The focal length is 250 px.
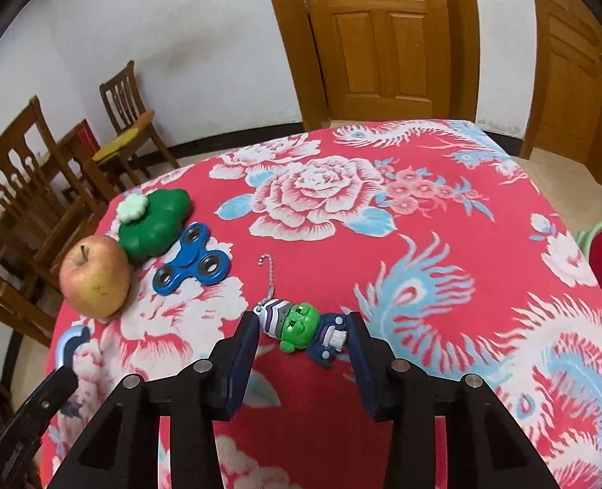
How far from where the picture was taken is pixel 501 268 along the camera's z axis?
0.417 ft

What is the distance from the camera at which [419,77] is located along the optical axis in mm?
1094

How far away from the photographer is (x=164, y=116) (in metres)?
1.43

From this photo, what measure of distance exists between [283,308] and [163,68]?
1.77m

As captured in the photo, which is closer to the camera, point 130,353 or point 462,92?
point 130,353

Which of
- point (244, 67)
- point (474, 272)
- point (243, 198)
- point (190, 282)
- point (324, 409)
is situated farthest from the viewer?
point (244, 67)

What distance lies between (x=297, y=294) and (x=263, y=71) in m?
1.39

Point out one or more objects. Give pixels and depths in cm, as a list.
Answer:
- blue fidget spinner (191, 260): 18.0 cm
- red floral tablecloth (431, 268): 14.2 cm
- green cloud-shaped toy (156, 220): 20.5 cm
- small green figurine keychain (298, 331): 11.4 cm
- apple (96, 276): 14.0 cm

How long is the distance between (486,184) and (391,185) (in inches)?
3.75

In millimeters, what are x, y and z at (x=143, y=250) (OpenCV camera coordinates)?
(-145, 4, 198)

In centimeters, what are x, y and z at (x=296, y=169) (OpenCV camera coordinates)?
(-0.5, -7.5, 24.5)

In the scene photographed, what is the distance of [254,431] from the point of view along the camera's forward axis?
0.340 feet

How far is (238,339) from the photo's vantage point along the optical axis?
0.09 meters

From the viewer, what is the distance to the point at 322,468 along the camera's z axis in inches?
3.34

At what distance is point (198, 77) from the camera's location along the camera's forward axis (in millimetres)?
1186

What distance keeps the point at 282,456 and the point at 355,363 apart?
6.7 centimetres

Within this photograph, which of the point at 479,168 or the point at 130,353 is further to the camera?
the point at 479,168

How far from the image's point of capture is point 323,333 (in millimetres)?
115
